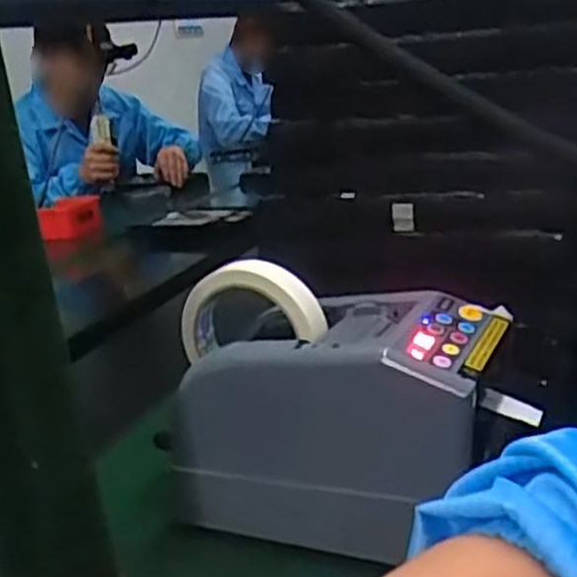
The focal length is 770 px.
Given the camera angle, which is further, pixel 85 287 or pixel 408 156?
pixel 85 287

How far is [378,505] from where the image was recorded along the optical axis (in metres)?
0.43

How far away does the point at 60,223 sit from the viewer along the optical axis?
1.56 meters

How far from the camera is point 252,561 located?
1.515 ft

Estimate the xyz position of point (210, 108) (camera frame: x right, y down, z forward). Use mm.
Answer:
(-268, -619, 2637)

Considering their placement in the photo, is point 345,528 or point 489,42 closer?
point 345,528

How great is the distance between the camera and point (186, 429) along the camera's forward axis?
19.00 inches

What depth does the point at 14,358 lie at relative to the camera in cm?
34.4

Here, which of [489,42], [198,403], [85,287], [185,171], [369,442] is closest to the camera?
[369,442]

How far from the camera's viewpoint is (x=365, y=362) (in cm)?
41.0

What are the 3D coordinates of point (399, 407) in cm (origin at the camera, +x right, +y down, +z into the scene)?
(5.8, 6.3, 41.1)

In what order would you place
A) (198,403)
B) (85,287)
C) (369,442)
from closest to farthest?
(369,442)
(198,403)
(85,287)

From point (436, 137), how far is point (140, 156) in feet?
5.70

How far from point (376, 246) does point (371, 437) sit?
214 mm

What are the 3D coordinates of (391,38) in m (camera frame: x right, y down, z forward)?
(0.075, -0.183, 0.561)

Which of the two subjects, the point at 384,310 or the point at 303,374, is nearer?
the point at 303,374

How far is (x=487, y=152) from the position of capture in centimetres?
55.3

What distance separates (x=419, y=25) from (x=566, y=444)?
35.2 centimetres

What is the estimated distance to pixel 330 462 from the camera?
17.26 inches

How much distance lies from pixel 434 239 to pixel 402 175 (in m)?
0.06

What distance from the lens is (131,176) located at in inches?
85.56

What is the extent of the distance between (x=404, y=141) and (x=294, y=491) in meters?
0.26

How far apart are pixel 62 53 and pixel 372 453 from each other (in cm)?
187.1
